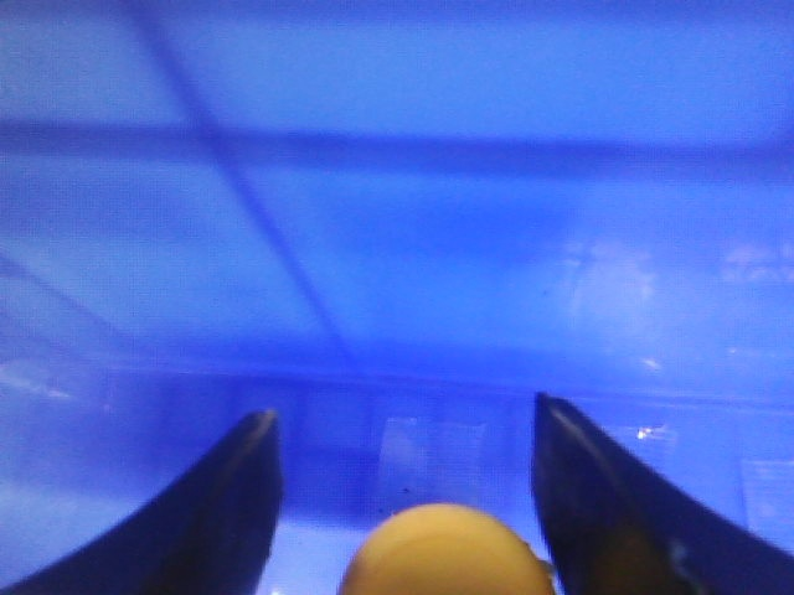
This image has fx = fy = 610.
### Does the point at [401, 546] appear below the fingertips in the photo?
yes

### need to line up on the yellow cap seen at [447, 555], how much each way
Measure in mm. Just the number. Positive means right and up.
(+6, -9)

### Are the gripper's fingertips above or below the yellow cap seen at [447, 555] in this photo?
above

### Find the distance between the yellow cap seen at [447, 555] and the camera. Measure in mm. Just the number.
104

